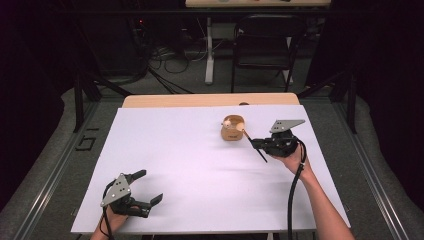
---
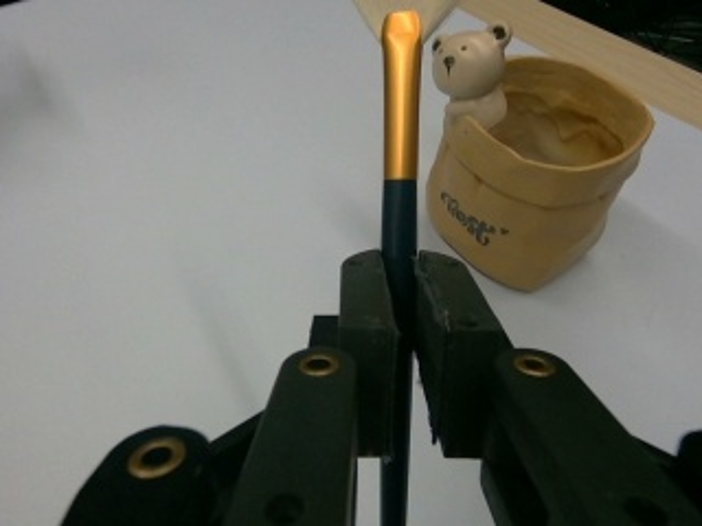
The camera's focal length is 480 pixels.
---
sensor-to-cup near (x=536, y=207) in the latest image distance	18 cm
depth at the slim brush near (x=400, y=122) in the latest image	9 cm
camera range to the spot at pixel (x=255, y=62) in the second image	37 cm
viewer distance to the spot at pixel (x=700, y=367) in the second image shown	19 cm
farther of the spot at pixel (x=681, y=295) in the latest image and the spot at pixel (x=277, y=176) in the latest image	The spot at pixel (x=277, y=176) in the latest image
